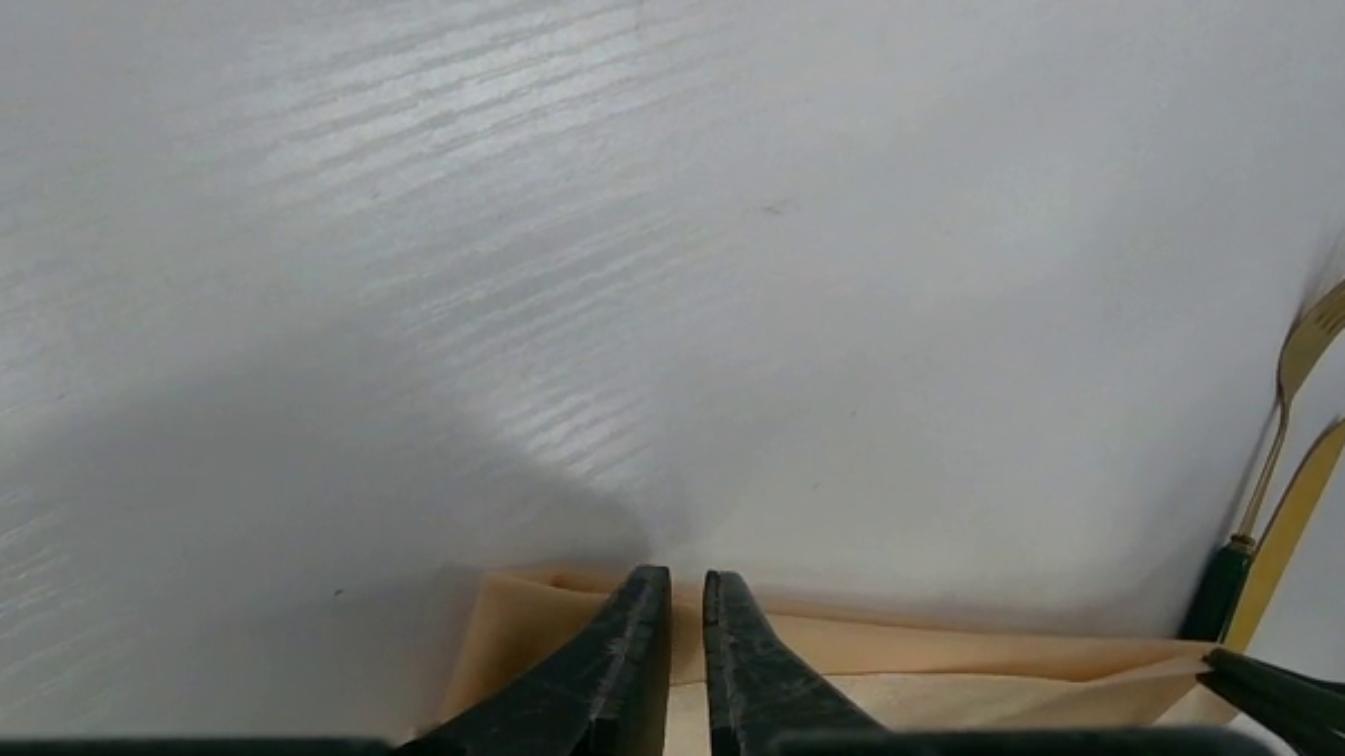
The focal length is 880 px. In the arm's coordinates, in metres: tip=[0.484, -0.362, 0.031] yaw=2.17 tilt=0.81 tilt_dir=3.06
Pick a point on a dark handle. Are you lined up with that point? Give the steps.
Dark handle: at (1216, 596)
Going straight down, the gripper lands at: (685, 582)
Error right in the picture ≈ 0.207 m
Error up in the picture ≈ -0.057 m
Picture right, in the arm's axes = (cos(yaw), sin(yaw)) = (cos(2.17), sin(2.17)) = (-0.564, 0.826)
Picture up, in the arm's axes = (-sin(yaw), cos(yaw)) = (-0.826, -0.564)
Move = error right · picture right + error up · picture up = 0.207 · (-0.564, 0.826) + (-0.057) · (-0.826, -0.564) = (-0.070, 0.203) m
Goal = tip + move = (0.484, -0.362) + (-0.070, 0.203) = (0.414, -0.159) m
Distance to move = √((-0.070)² + 0.203²) = 0.215 m
Lined up (within 0.02 m)? 0.215 ≥ 0.02, so no
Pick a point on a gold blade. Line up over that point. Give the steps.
Gold blade: at (1305, 487)
Going straight down, the gripper lands at: (685, 582)
Error right in the picture ≈ 0.262 m
Error up in the picture ≈ -0.029 m (as if seen from straight overhead; perspective puts the point's pixel above the landing spot)
Picture right, in the arm's axes = (cos(yaw), sin(yaw)) = (cos(2.17), sin(2.17)) = (-0.564, 0.826)
Picture up, in the arm's axes = (-sin(yaw), cos(yaw)) = (-0.826, -0.564)
Move = error right · picture right + error up · picture up = 0.262 · (-0.564, 0.826) + (-0.029) · (-0.826, -0.564) = (-0.124, 0.233) m
Goal = tip + move = (0.484, -0.362) + (-0.124, 0.233) = (0.360, -0.129) m
Distance to move = √((-0.124)² + 0.233²) = 0.264 m
Already lined up (within 0.02 m)? 0.264 ≥ 0.02, so no
